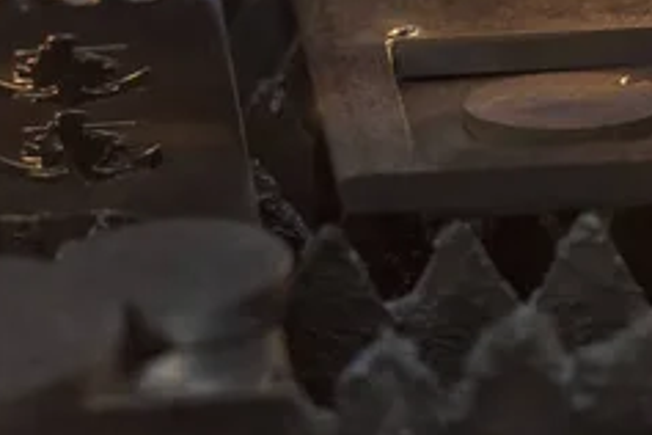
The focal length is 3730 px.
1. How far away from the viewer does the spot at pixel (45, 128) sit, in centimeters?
102.0 centimeters
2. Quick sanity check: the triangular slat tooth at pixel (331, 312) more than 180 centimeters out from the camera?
Nope
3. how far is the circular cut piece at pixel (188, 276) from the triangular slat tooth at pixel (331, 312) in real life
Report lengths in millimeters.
58 millimeters
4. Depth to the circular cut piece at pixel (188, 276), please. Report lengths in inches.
34.2 inches
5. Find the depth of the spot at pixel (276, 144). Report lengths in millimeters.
1006 millimeters
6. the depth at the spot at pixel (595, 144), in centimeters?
96.5 centimeters
